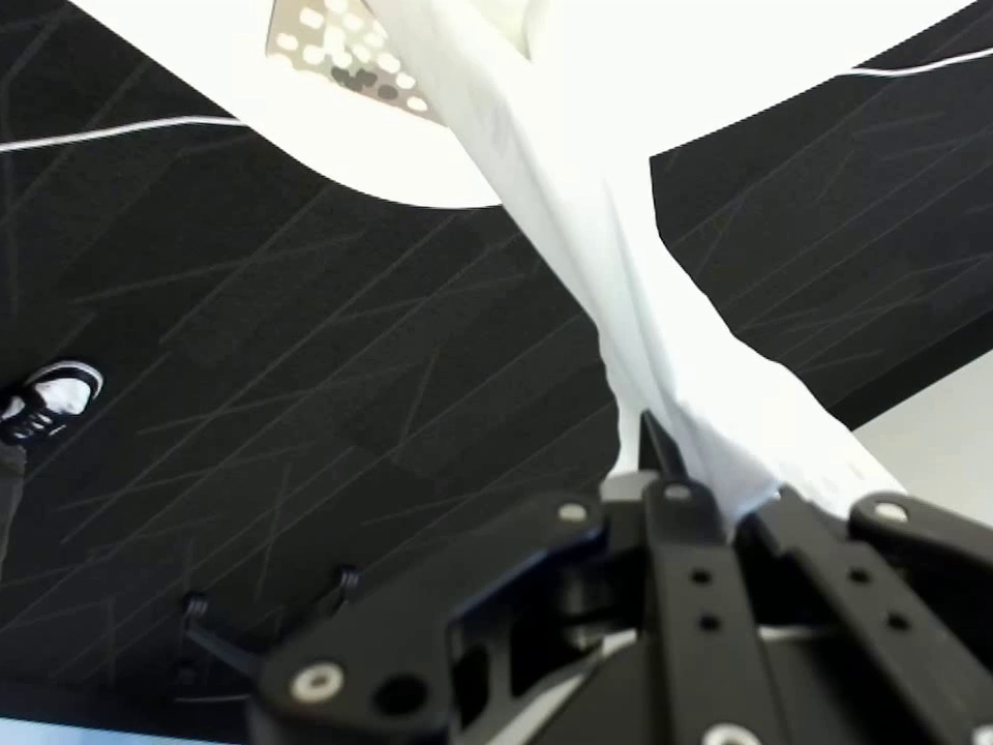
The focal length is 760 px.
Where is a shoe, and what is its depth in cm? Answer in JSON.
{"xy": [59, 391], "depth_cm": 140.5}
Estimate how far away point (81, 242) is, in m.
1.263
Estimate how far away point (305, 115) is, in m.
0.416
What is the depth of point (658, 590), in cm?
9.5
